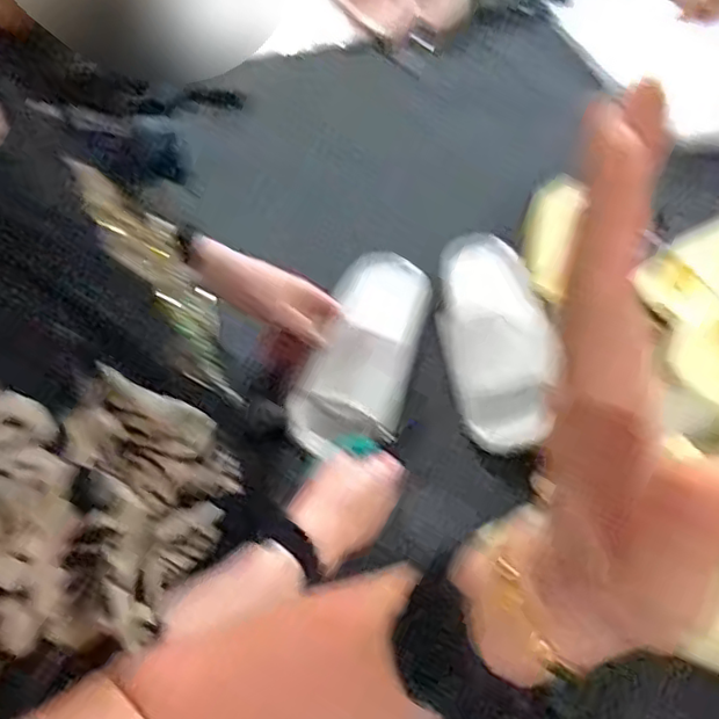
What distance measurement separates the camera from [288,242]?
1202 millimetres

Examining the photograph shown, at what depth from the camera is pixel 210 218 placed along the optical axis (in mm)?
1124

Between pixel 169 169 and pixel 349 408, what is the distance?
0.539m

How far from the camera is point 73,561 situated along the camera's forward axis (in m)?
0.316

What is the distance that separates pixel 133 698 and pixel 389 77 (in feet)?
3.577

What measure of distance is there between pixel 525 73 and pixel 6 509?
1.124 m

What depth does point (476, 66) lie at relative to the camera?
1177 mm

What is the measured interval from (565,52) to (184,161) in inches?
25.08

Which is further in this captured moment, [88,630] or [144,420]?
[144,420]

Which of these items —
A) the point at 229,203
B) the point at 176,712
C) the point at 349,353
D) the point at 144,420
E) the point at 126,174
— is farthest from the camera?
the point at 229,203

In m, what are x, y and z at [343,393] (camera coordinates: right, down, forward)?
(-0.016, 0.036, 0.735)

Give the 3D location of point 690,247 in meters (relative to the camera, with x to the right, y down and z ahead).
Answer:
(0.351, -0.119, 0.744)

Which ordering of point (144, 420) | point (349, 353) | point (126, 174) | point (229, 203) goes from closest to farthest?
point (144, 420), point (349, 353), point (126, 174), point (229, 203)

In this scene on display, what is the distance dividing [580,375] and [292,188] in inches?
41.66

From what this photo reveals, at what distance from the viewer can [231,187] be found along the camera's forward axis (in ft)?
3.699

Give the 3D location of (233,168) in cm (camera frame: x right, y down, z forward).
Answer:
(-20.1, -30.5, 112.3)

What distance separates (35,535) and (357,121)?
40.61 inches

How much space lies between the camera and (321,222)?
1.212 m

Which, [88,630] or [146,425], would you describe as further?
[146,425]

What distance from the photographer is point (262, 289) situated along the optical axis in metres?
0.696

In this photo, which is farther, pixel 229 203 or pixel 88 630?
pixel 229 203

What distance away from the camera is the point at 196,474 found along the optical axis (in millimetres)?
468

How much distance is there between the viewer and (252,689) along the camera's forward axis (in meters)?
0.325
